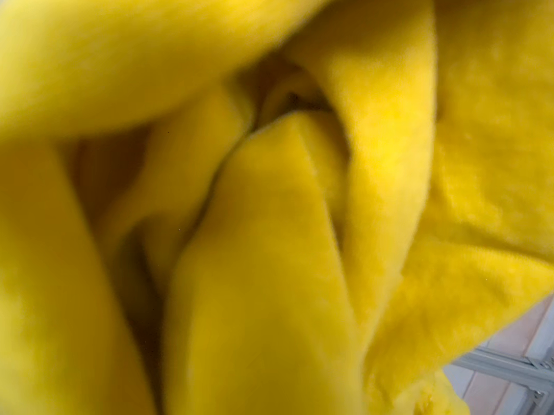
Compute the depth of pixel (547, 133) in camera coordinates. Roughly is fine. 7 centimeters
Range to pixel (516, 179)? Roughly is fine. 8 centimeters
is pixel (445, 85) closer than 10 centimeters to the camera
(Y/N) Y
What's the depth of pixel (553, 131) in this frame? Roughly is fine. 7 centimeters
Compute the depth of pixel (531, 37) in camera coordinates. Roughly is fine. 7 centimeters
